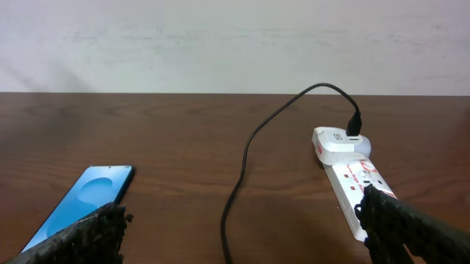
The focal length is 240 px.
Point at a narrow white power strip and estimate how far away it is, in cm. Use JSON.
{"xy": [341, 150], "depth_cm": 31.9}
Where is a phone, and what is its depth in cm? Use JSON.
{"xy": [98, 188], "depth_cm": 32.4}
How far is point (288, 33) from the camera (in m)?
0.532
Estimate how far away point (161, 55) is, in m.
0.575
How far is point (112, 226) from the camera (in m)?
0.086
